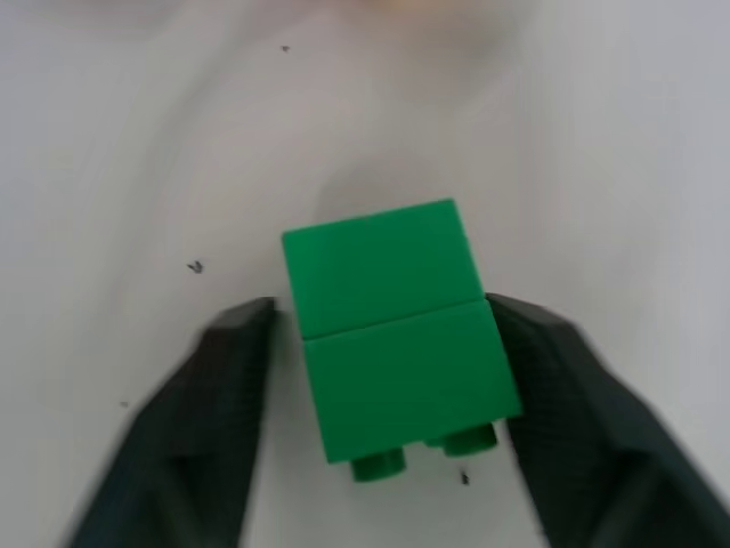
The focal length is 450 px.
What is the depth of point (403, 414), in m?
0.076
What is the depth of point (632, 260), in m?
0.110
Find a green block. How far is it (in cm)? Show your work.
Position in the image: (391, 265)
Edge pixels: (292, 286), (468, 248)
Size in the image = sqrt((468 - 292)^2 + (286 - 248)^2) = 180 px
Physical size ≈ 3.3 cm
Depth = focal length * physical size / size in the image = 450 * 3.3 / 180 = 8.2 cm
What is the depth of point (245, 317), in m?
0.089
